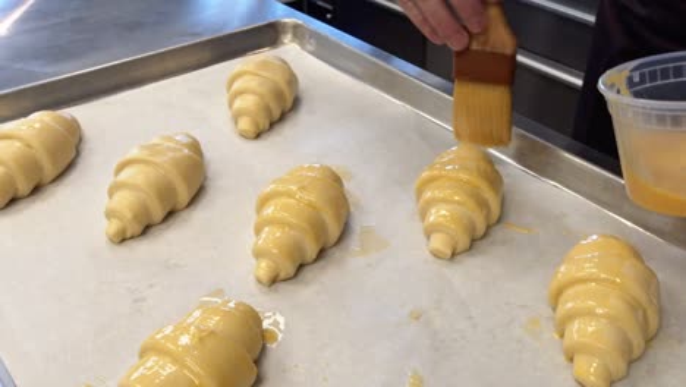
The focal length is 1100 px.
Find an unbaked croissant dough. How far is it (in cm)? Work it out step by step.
Position in the image: (298, 220)
Edges: (260, 282), (330, 169)
Apparent span = sqrt((330 - 260)^2 + (282 - 169)^2) = 133 px
Actual span: about 11.0 cm
Depth = focal length * actual span / apparent span = 1100 * 11.0 / 133 = 91.0 cm
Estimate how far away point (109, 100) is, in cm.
114.4
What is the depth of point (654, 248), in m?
0.903
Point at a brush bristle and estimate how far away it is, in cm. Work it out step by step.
Position in the image: (482, 113)
Edges: (465, 81), (499, 145)
Apparent span = sqrt((499 - 465)^2 + (145 - 81)^2) = 72 px
Actual span: about 6.0 cm
Depth = focal length * actual span / apparent span = 1100 * 6.0 / 72 = 91.7 cm
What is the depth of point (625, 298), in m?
0.809
